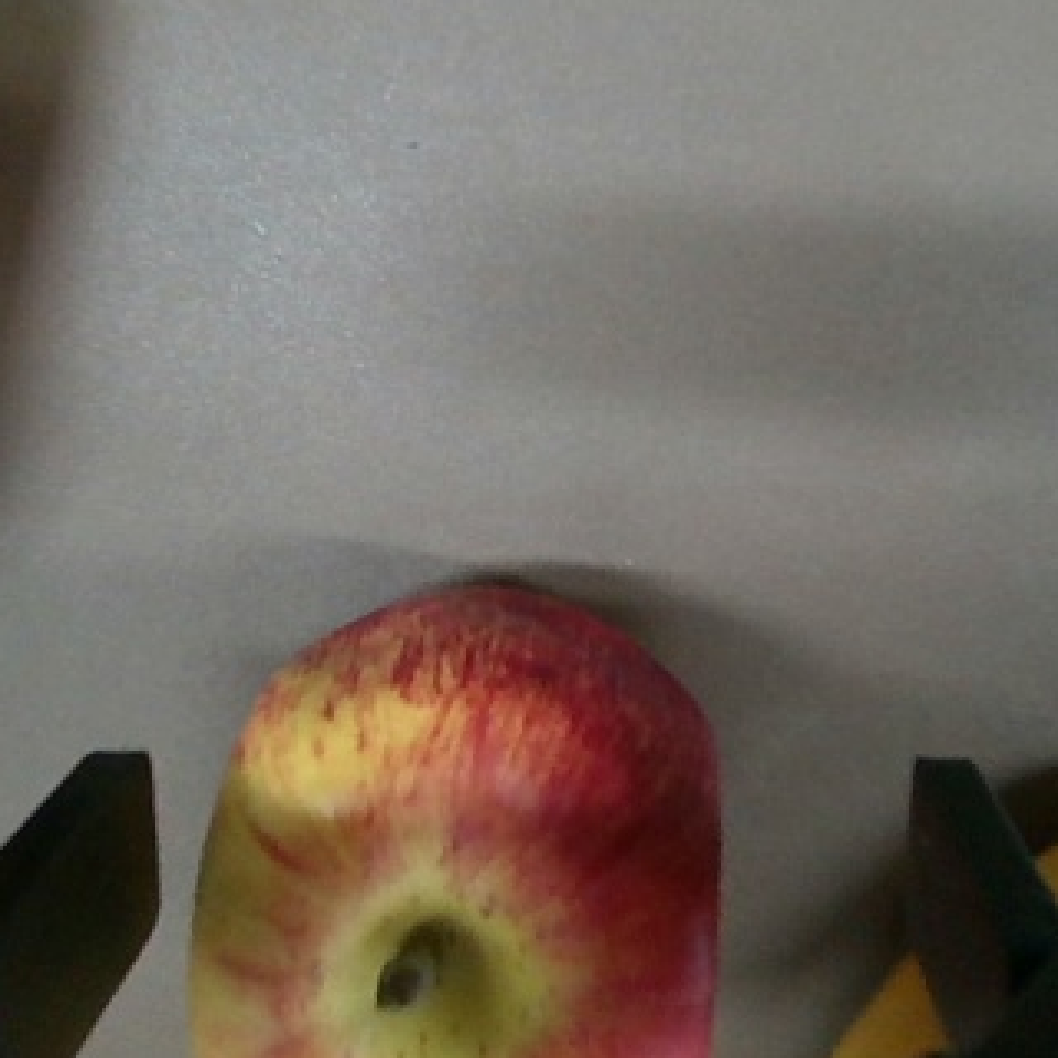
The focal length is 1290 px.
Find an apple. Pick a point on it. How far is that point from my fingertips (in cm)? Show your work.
Where the fingertips would meet: at (532, 829), depth ≈ 16.4 cm
Apple: at (457, 907), depth ≈ 14.0 cm
Ahead = object depth - fingertip depth = 14.0 - 16.4 = -2.4 cm
Right of the fingertips ≈ -0.7 cm
Down from the fingertips ≈ -0.1 cm
Straight-line distance = sqrt(ahead^2 + right^2 + down^2) = sqrt((-2.4)^2 + (-0.7)^2 + (-0.1)^2) = 2.5 cm
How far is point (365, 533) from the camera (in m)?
0.200
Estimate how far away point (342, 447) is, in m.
0.200
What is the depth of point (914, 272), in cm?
19.3
